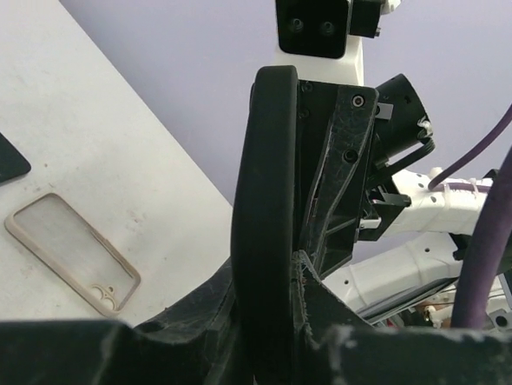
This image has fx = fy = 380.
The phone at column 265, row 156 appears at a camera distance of 0.085 m.
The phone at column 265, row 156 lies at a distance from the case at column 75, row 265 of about 0.400 m.
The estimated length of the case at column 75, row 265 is 0.150 m.
